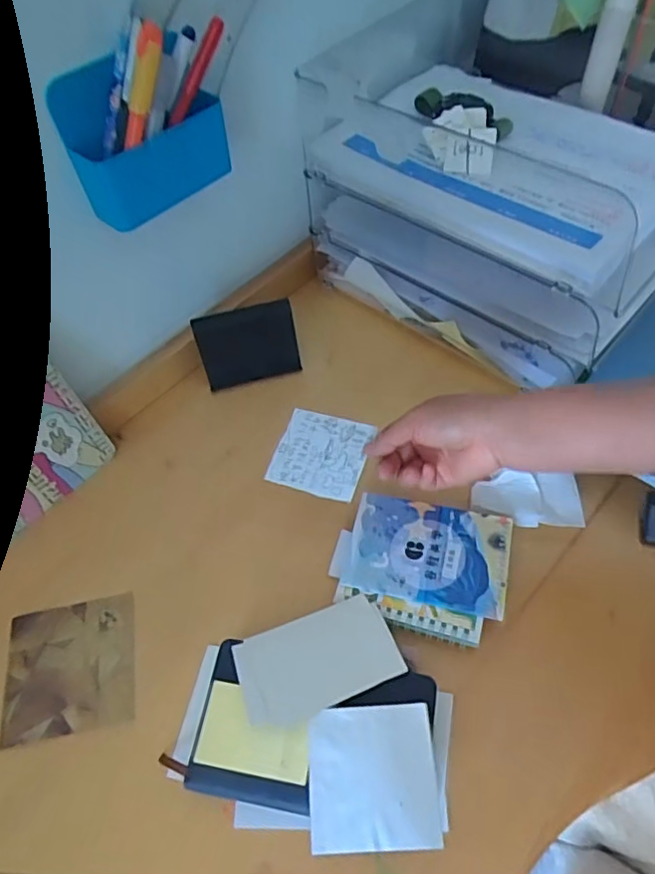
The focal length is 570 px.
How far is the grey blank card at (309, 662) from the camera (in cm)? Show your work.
Edges: (242, 694), (392, 635)
Actual size: about 11.5 cm
Size in the image = sqrt((392 - 242)^2 + (694 - 635)^2) = 161 px
Depth = focal length * actual size / size in the image = 570 * 11.5 / 161 = 40.7 cm
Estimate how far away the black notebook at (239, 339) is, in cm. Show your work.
Edges: (199, 355), (295, 331)
Actual size: about 9.9 cm
Size in the image = sqrt((295 - 199)^2 + (355 - 331)^2) = 99 px
Depth = focal length * actual size / size in the image = 570 * 9.9 / 99 = 57.0 cm
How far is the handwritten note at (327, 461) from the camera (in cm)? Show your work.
Edges: (278, 442), (363, 469)
Actual size: about 7.2 cm
Size in the image = sqrt((363 - 278)^2 + (469 - 442)^2) = 89 px
Depth = focal length * actual size / size in the image = 570 * 7.2 / 89 = 46.1 cm
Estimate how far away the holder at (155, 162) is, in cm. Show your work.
Edges: (110, 54), (177, 204)
Actual size: about 12.4 cm
Size in the image = sqrt((177 - 110)^2 + (204 - 54)^2) = 164 px
Depth = focal length * actual size / size in the image = 570 * 12.4 / 164 = 43.1 cm
